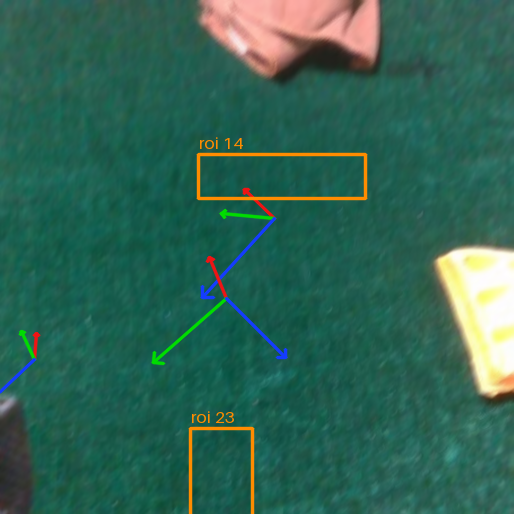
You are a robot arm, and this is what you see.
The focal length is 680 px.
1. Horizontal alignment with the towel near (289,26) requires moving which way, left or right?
Right, that's it.
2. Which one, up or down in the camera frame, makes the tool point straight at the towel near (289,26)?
Up, in the camera frame.
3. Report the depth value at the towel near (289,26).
It's 18.4 inches away.
